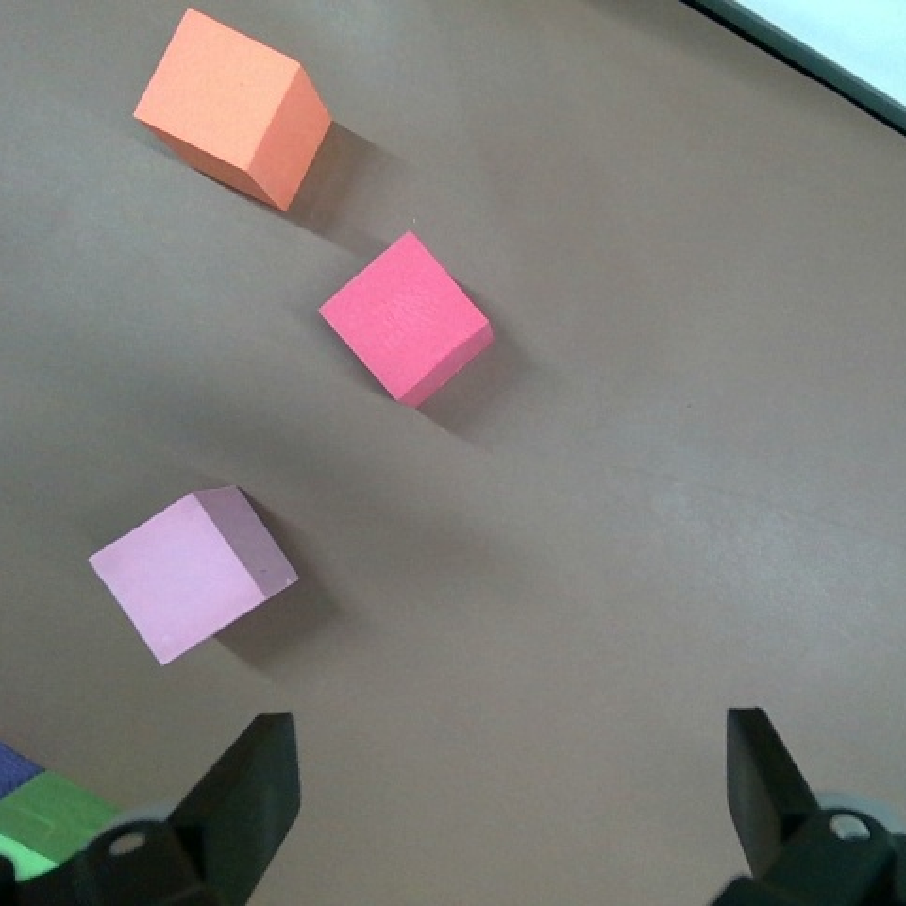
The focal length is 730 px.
From the camera's view, to which side is the gripper displaced from the purple block at (202,565), left or right?
Answer:
right
Which of the green block at (51,816) or the purple block at (202,565) does not have the other one to its right, from the camera's view?
Answer:
the purple block
Would a coin placed midway between the orange block at (236,104) and the green block at (51,816) be on the left of the green block at (51,816) in the photo?
Answer:
no
Trimming one side off the image so that the orange block at (236,104) stays in, which side goes, the left or right?
Answer:
right
